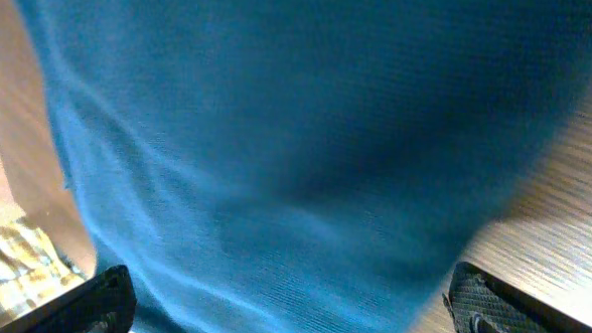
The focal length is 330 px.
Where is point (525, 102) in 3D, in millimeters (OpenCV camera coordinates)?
(57, -16, 80)

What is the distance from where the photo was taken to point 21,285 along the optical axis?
53.7 cm

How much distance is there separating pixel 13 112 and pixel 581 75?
0.41 m

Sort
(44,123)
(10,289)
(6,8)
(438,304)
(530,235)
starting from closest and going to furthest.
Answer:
1. (530,235)
2. (438,304)
3. (6,8)
4. (44,123)
5. (10,289)

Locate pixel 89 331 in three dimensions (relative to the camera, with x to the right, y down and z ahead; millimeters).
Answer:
(-49, 39, 76)

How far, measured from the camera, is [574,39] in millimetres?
72

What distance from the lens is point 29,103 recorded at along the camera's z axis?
277 mm

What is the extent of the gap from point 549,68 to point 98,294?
0.12 metres

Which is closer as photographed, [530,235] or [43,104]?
[530,235]

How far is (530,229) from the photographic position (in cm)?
9.4

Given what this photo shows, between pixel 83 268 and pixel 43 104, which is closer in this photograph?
pixel 43 104

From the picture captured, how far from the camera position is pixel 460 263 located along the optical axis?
9.5 centimetres

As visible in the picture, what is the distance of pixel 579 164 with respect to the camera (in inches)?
3.25

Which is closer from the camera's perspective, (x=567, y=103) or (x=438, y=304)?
(x=567, y=103)

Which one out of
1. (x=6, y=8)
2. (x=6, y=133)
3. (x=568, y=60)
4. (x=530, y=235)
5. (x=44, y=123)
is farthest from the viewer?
(x=6, y=133)

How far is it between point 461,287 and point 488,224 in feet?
0.07

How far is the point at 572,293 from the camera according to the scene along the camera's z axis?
9.3 cm

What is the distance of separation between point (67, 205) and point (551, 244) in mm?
366

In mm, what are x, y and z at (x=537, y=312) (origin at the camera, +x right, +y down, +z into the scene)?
(48, 29, 65)

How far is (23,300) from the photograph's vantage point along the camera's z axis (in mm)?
539

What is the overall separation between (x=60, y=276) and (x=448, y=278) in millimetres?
674

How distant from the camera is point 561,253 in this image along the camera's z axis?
0.09 metres

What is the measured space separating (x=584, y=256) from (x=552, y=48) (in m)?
0.06
